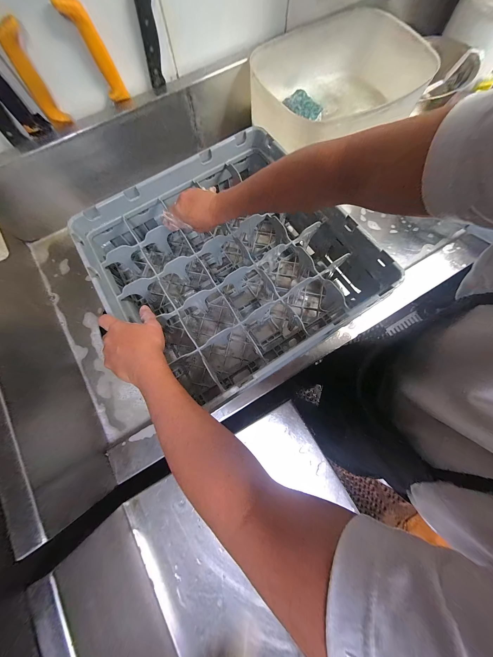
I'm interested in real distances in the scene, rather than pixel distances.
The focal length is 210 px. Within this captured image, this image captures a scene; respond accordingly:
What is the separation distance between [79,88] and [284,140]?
0.43 m

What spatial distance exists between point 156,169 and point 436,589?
2.881 feet

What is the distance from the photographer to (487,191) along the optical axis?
0.562 ft

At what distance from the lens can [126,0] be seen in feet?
1.19

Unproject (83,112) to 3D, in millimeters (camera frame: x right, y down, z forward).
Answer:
(-352, -467, 448)

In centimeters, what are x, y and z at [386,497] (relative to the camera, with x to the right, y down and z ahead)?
(30.5, 36.8, 45.0)

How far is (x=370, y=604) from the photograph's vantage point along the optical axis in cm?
12.0

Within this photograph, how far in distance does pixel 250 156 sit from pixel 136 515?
0.85 metres

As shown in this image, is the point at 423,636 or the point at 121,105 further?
the point at 121,105

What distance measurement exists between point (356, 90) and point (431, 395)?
2.775 ft

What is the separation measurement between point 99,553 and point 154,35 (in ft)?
3.18

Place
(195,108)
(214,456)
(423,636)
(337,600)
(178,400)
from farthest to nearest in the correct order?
(195,108) > (178,400) > (214,456) > (337,600) > (423,636)

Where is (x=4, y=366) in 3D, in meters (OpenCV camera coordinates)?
(-0.475, 0.074, 0.406)

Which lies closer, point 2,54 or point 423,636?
point 423,636

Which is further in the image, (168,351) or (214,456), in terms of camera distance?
(168,351)

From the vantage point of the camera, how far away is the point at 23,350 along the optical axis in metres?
0.45

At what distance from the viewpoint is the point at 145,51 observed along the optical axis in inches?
16.71

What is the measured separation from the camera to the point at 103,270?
44.7 cm

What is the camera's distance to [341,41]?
53.3cm

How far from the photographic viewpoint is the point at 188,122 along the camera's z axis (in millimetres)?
530

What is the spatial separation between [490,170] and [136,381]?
0.43 meters

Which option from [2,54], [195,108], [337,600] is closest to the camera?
[337,600]

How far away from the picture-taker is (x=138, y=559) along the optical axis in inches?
15.48
